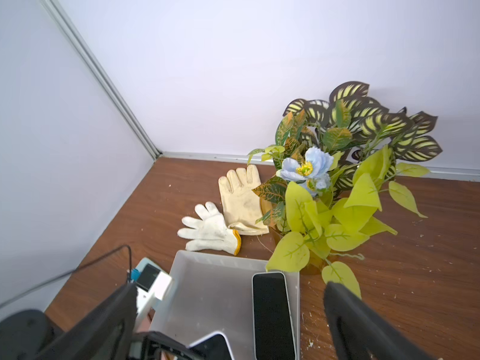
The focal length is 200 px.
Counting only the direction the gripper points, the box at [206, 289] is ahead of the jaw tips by 10in.
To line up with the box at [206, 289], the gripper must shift left.
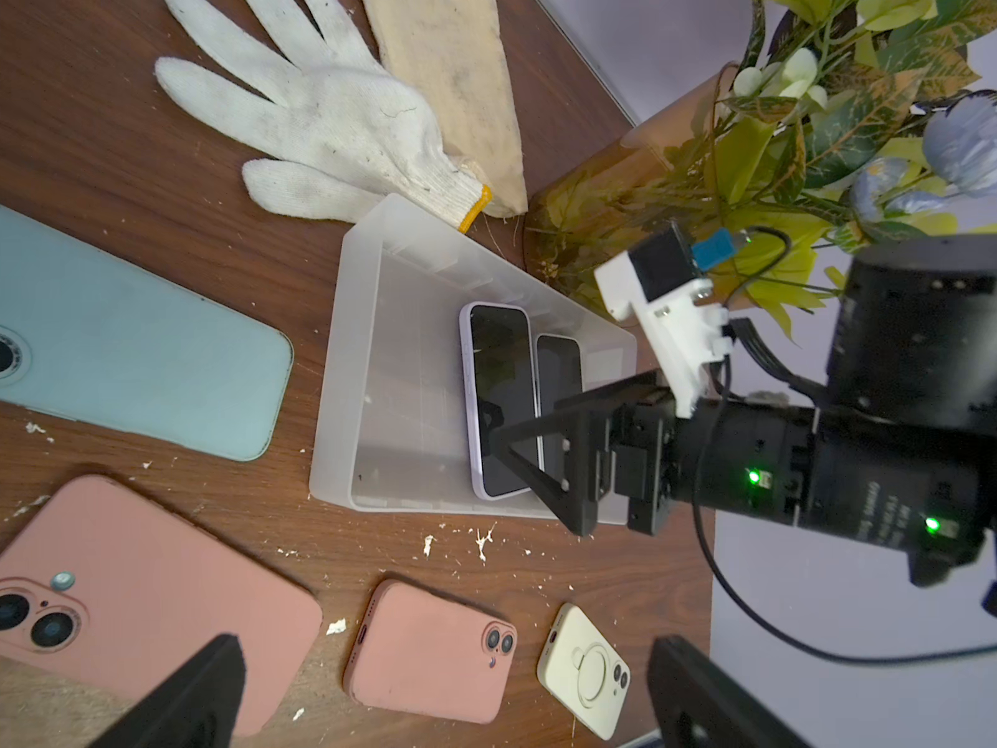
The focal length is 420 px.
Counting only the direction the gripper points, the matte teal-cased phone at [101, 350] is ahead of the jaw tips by 5in.
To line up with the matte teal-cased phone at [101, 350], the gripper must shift left.
